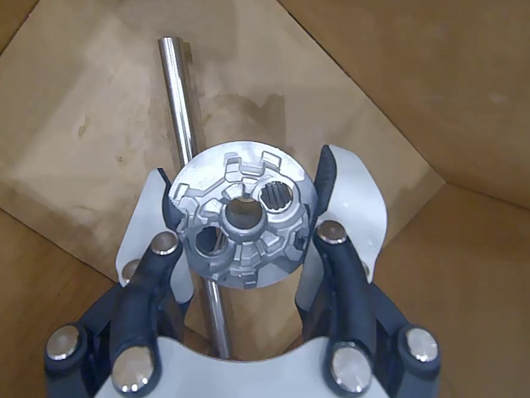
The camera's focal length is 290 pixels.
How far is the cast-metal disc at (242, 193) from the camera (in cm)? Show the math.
Actual span ≈ 5.6 cm
Endpoints: (230, 142), (264, 286)
Span in pixels = sqrt((264 - 230)^2 + (286 - 142)^2) = 148 px
Distance from the camera = focal length * actual span / span in pixels = 290 * 5.6 / 148 = 11.0 cm
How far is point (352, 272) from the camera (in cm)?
7.5
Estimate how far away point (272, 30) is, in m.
0.182
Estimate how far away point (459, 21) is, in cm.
9.0
